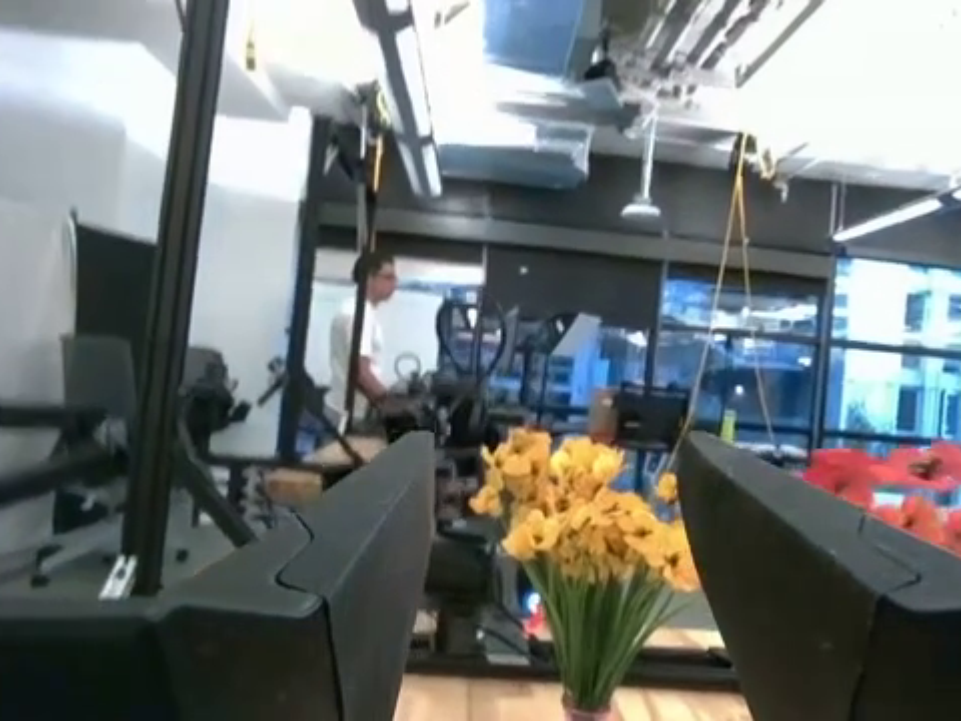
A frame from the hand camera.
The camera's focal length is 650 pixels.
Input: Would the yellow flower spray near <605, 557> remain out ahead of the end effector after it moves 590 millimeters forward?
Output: No
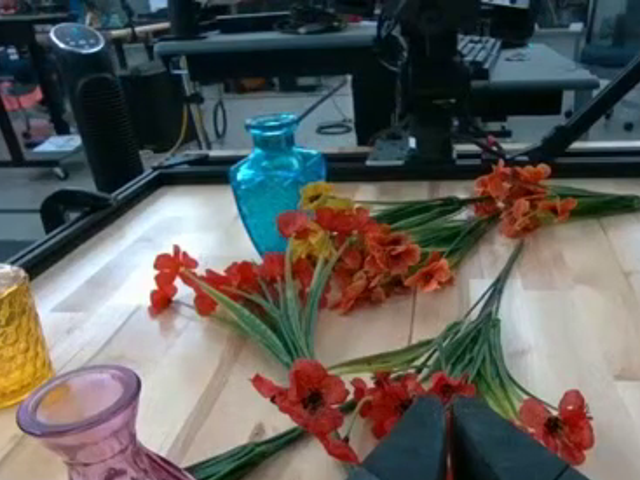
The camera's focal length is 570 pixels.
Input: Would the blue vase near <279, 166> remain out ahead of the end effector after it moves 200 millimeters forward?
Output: Yes
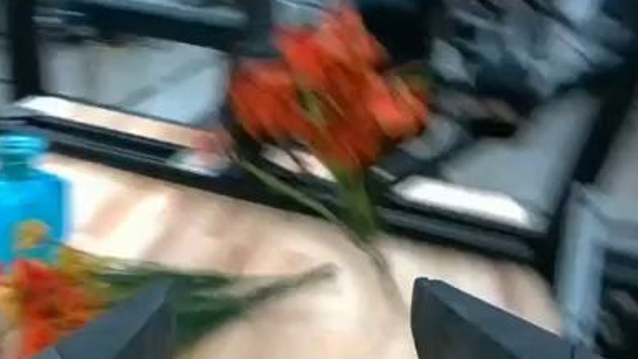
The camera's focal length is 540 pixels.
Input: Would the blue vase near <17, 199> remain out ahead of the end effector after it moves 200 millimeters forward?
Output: Yes
